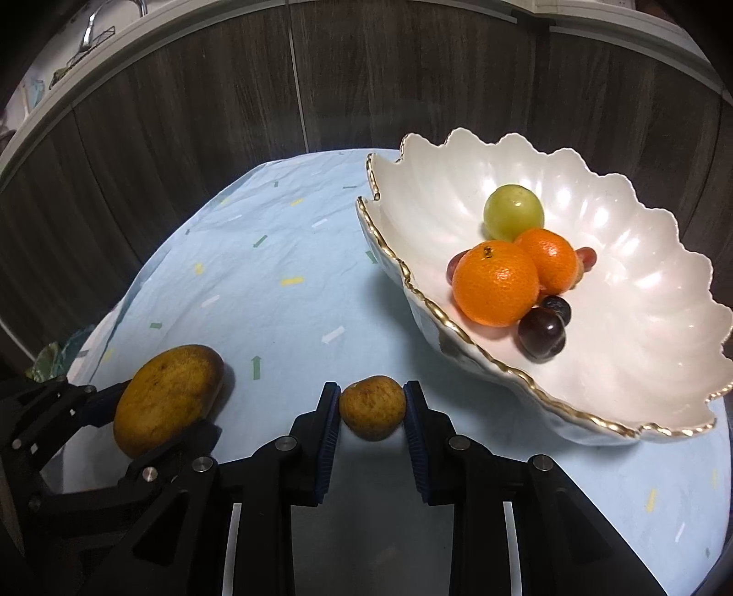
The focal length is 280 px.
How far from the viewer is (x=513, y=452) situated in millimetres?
111

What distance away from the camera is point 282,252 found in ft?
0.687

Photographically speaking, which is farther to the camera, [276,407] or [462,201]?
[462,201]

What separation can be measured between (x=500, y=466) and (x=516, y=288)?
0.082m

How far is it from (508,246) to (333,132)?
38.8cm

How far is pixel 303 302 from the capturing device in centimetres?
17.7

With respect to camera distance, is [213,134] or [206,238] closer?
[206,238]

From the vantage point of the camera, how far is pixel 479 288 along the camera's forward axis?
0.126 metres

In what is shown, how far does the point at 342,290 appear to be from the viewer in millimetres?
182

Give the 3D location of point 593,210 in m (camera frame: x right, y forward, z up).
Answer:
(0.214, 0.195, 0.101)

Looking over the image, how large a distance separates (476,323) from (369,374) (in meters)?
0.063

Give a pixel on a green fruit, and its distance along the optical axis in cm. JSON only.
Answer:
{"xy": [513, 219], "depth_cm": 16.7}

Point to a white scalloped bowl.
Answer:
[642, 294]

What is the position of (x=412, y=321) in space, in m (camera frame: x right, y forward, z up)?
(0.025, 0.165, -0.003)

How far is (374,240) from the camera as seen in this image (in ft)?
0.362

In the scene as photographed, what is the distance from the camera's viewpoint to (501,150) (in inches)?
8.52

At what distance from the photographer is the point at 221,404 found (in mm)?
133

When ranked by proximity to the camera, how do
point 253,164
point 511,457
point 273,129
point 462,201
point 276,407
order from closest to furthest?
point 511,457, point 276,407, point 462,201, point 273,129, point 253,164

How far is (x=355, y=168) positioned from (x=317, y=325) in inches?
8.99

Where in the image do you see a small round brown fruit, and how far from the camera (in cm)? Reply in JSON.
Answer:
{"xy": [374, 407], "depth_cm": 10.1}
